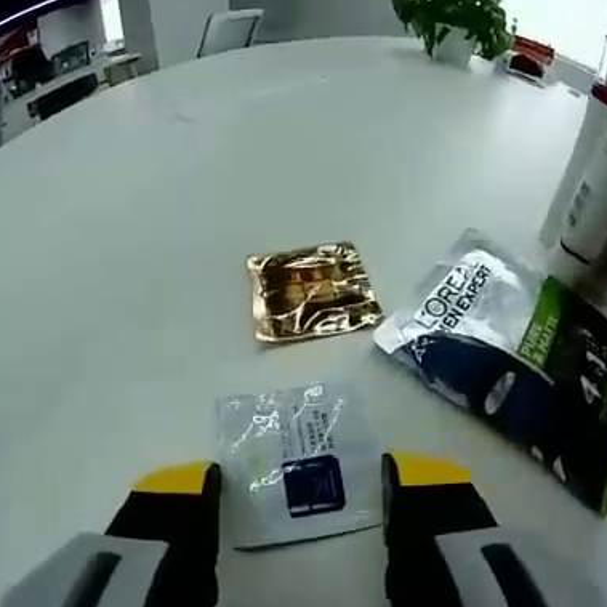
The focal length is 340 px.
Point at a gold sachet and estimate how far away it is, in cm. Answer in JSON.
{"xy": [311, 292], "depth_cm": 17.7}
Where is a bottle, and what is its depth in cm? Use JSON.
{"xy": [585, 239], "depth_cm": 13.7}
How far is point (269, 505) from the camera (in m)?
0.111
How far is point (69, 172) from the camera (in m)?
0.316
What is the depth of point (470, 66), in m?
0.752
